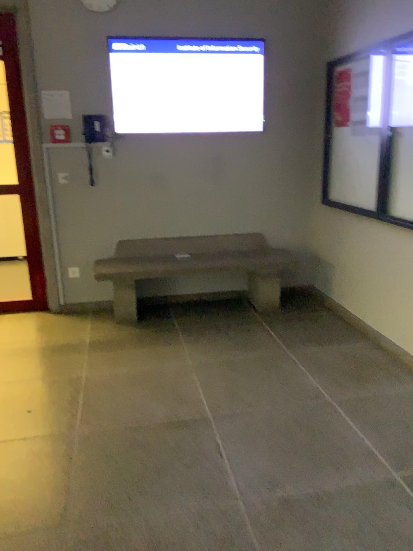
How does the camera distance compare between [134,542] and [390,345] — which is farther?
[390,345]

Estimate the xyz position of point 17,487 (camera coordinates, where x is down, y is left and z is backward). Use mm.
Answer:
(909, 809, -2176)

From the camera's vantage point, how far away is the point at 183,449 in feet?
7.91

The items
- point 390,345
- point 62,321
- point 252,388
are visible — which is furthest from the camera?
point 62,321

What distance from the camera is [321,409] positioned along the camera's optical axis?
2727 millimetres

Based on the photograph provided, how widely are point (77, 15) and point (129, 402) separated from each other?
2.96 m

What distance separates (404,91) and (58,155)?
8.67ft

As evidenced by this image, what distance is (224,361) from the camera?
132 inches

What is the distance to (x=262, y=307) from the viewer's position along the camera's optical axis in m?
4.33

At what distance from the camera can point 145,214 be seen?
4.37 m

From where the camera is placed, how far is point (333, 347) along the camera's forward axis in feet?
11.6

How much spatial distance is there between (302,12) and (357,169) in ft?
5.00

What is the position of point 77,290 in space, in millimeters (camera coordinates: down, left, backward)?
(131, 1133, -4431)

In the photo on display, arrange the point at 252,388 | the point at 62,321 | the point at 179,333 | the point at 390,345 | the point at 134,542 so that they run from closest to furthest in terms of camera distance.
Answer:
the point at 134,542 < the point at 252,388 < the point at 390,345 < the point at 179,333 < the point at 62,321

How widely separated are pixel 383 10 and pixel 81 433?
318 centimetres

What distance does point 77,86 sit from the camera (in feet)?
13.2

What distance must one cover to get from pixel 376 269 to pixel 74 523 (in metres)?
2.56

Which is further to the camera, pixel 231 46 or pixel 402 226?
pixel 231 46

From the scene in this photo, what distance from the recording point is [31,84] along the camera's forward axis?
3.94 m

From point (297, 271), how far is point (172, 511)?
9.98 feet

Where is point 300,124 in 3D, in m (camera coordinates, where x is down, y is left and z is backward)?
(-1.33, -0.82, -4.41)

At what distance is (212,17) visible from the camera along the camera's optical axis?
160 inches
